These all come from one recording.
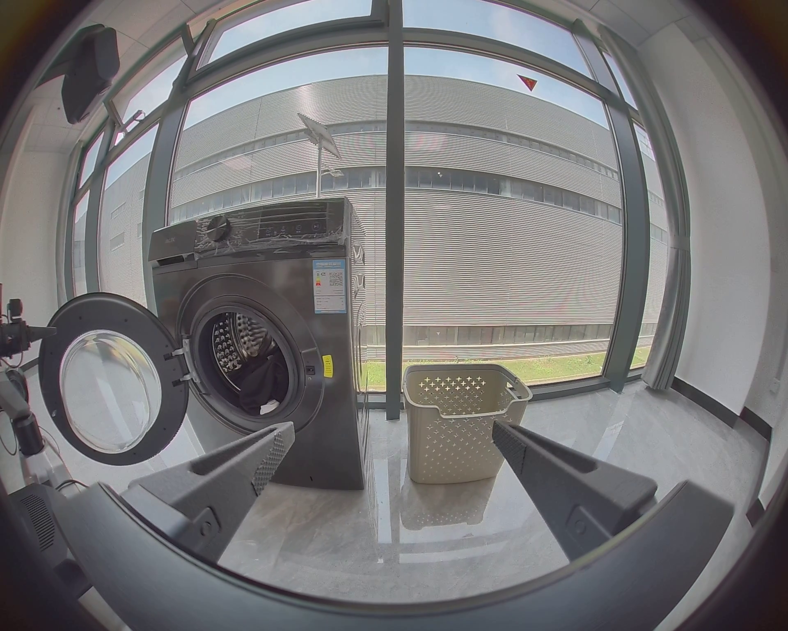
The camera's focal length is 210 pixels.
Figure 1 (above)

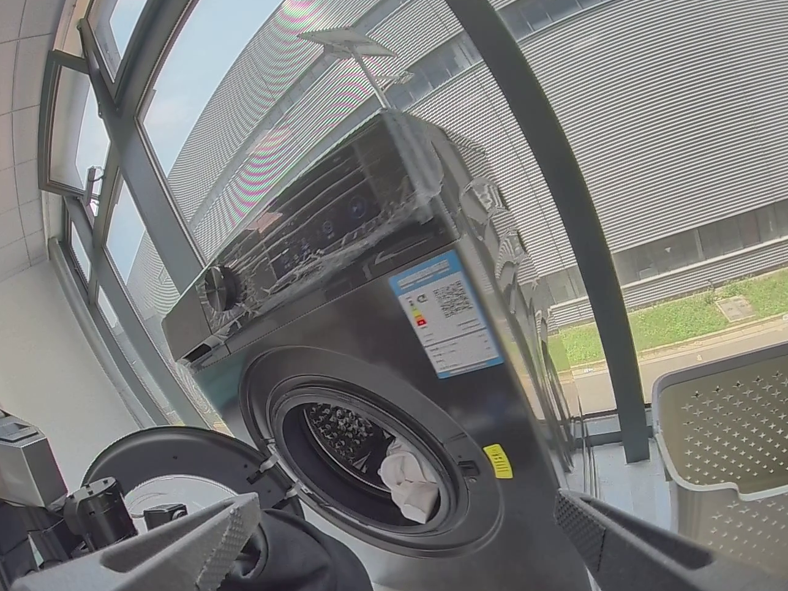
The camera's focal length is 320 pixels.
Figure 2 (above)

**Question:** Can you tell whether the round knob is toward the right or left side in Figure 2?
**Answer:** left

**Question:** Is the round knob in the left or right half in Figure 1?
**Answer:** left

